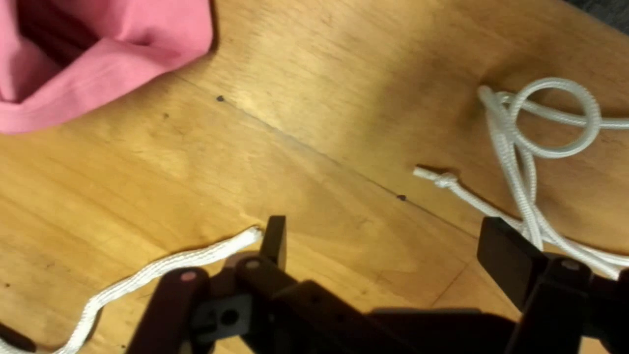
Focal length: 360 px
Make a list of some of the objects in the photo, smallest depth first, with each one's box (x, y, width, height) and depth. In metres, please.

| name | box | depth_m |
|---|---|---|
| white rope | [413, 78, 216, 201] | 0.228 |
| pink cloth | [0, 0, 212, 133] | 0.238 |
| white rope | [0, 227, 262, 127] | 0.303 |

